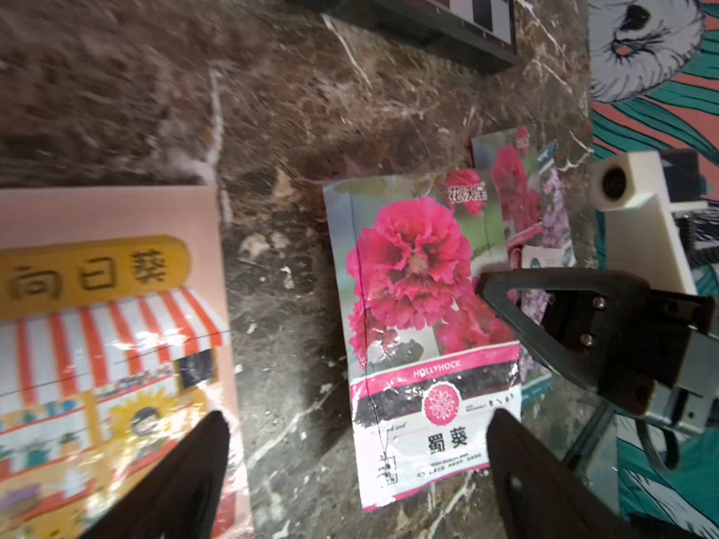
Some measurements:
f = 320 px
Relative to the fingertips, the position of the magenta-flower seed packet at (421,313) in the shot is higher.
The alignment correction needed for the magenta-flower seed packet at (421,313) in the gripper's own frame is 0.037 meters right and 0.024 meters down.
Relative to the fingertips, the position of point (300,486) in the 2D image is lower.
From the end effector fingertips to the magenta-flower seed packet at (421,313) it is 0.092 meters.
